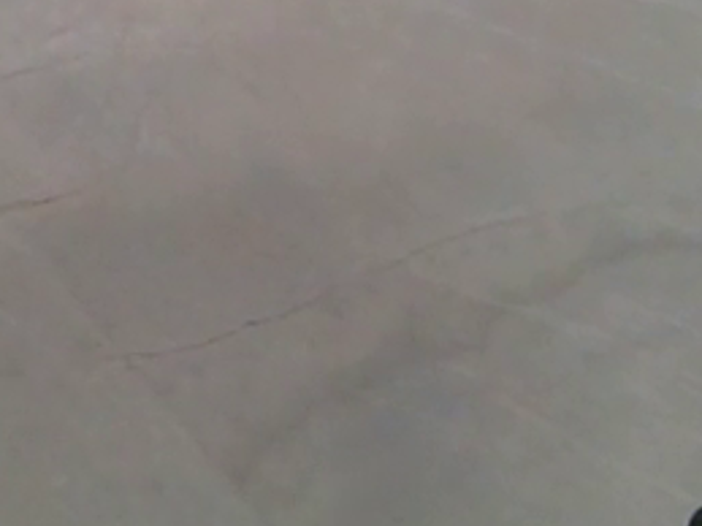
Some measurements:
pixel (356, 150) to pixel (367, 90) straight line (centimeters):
1.3
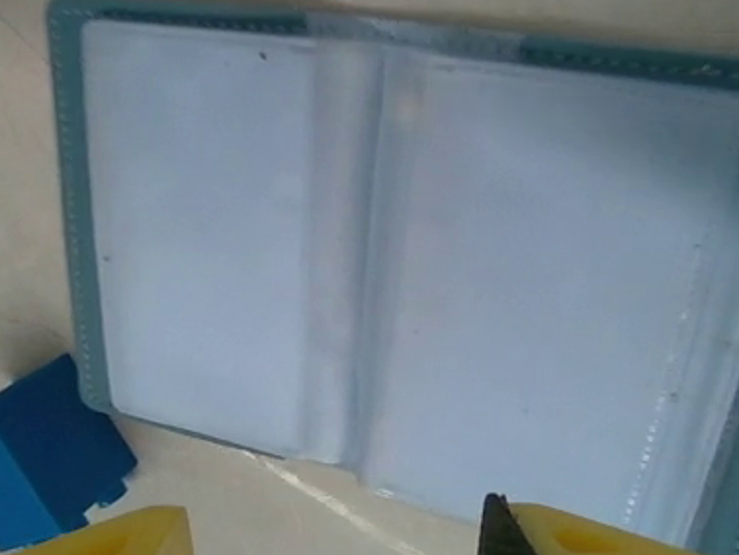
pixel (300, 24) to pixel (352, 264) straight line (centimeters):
4.8
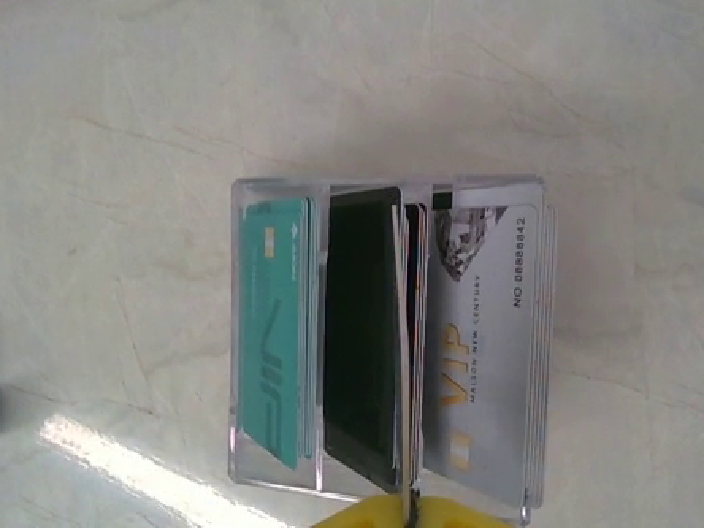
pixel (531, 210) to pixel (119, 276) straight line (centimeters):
18.0
